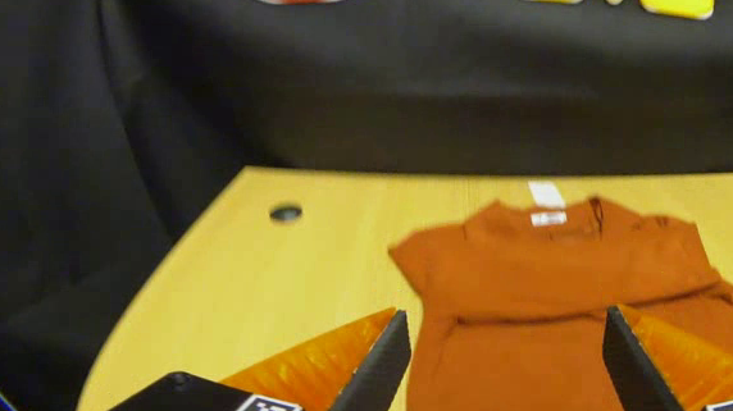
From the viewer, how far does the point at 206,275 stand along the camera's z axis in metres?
0.504

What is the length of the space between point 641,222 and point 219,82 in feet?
2.314

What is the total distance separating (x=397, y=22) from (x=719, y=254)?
0.600 meters

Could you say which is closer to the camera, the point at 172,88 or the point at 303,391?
the point at 303,391

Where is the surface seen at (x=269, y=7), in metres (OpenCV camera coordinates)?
(-0.170, -0.317, 0.542)

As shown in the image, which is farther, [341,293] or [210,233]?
[210,233]

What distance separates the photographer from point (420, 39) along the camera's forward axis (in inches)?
20.84

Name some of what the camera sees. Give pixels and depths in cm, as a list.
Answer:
- rust-orange garment (520, 394): 31.8 cm
- small white tag (546, 195): 60.1 cm

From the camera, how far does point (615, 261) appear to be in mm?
432

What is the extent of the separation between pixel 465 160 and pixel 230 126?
0.407 meters

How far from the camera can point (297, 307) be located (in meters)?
0.453

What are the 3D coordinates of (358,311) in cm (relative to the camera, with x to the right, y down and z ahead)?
(-1.6, 13.2, 44.3)

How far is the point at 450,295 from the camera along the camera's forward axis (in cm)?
43.3

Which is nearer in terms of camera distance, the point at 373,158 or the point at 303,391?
the point at 303,391

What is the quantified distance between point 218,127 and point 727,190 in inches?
36.74

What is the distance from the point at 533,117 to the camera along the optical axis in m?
0.565

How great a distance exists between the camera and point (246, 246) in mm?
557

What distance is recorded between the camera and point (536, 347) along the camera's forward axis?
36.1 centimetres
